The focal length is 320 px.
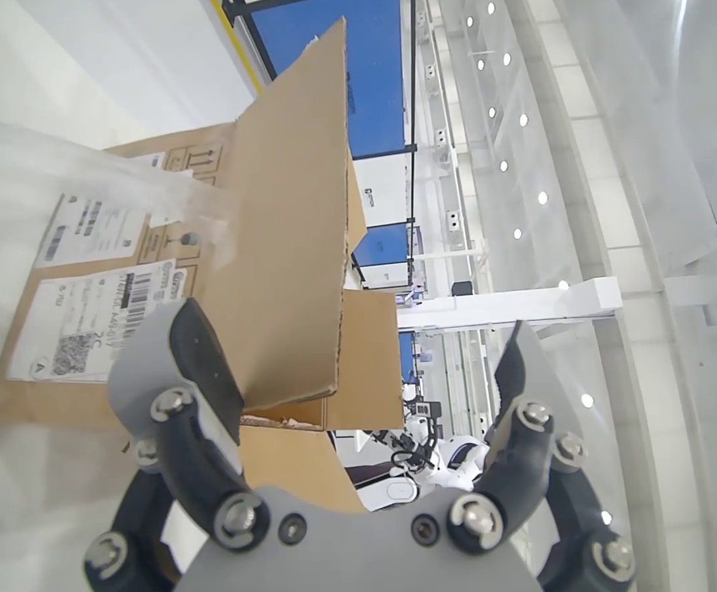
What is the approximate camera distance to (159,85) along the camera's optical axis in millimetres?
1279

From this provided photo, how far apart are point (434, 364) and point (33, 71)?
279.75 inches

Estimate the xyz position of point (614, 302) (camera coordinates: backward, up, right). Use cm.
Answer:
(-398.3, -8.6, 332.9)

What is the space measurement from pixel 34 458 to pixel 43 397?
0.075 meters

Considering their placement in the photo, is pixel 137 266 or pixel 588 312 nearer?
pixel 137 266

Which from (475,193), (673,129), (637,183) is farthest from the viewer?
(475,193)

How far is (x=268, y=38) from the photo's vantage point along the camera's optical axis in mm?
2081

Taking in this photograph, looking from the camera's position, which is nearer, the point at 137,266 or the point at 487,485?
the point at 487,485

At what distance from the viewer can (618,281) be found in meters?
4.010

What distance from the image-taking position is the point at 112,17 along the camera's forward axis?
1.047 m

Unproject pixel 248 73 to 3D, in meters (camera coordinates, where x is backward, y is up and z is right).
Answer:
(-2.111, 1.494, -0.743)

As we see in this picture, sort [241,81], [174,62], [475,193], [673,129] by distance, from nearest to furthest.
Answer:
[174,62], [241,81], [673,129], [475,193]

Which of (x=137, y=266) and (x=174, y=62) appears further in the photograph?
(x=174, y=62)

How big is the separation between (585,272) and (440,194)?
9.878 feet

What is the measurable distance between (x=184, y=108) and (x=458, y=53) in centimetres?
759.4

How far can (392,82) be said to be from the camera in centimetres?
241.5

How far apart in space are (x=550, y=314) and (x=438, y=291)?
2186mm

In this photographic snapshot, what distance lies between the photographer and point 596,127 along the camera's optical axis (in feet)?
14.488

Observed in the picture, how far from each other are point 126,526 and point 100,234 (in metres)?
0.252

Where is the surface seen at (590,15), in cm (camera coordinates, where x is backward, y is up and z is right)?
(-425.2, 409.2, 335.5)

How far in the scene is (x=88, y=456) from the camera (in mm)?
268

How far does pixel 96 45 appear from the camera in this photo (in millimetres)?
982

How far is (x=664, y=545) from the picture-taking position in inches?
128.81
